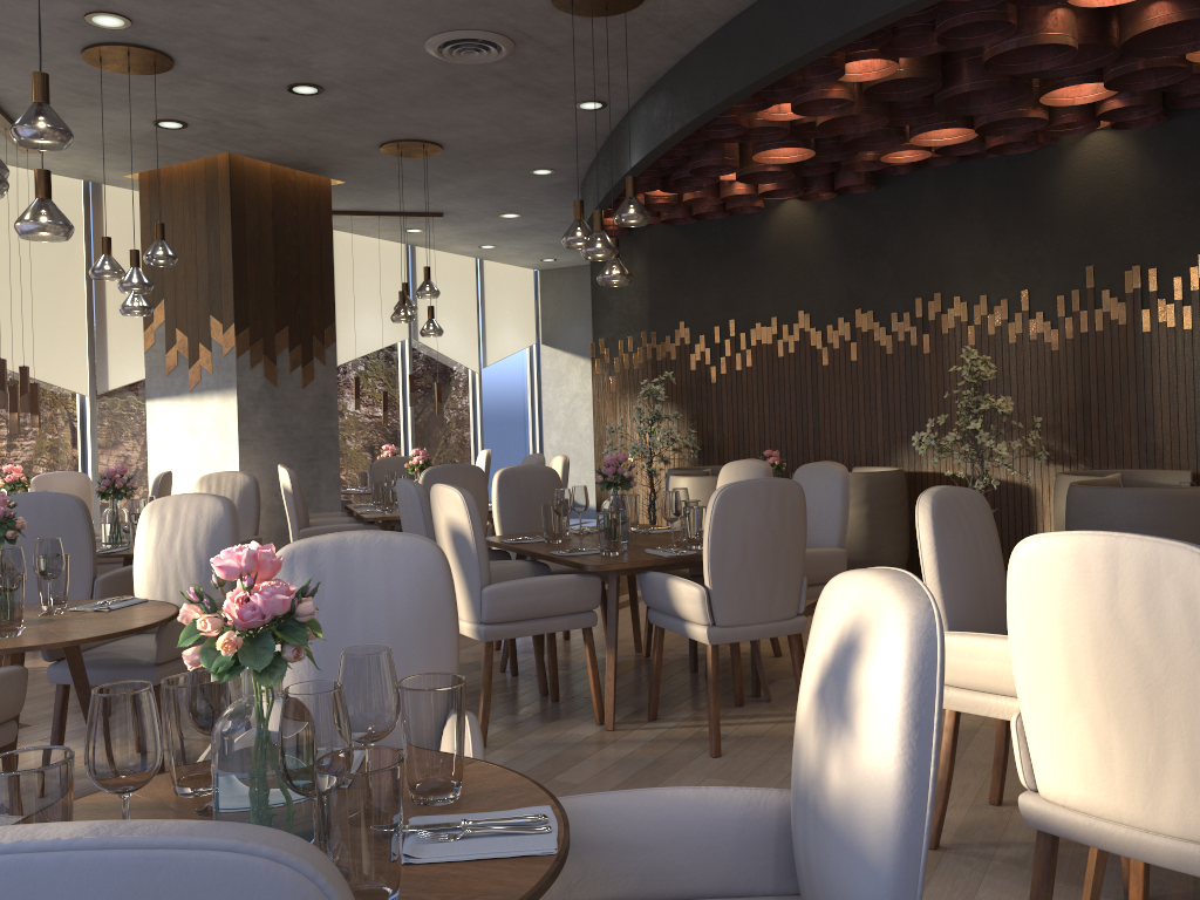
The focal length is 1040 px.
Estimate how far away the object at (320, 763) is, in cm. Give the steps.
Edge pixels: (321, 679), (321, 849)
Real size ≈ 21.1 cm
Apparent size = 849 − 679 = 170 px
Distance from the camera = focal length × real size ÷ apparent size = 1040 × 21.1 ÷ 170 = 129.1 cm
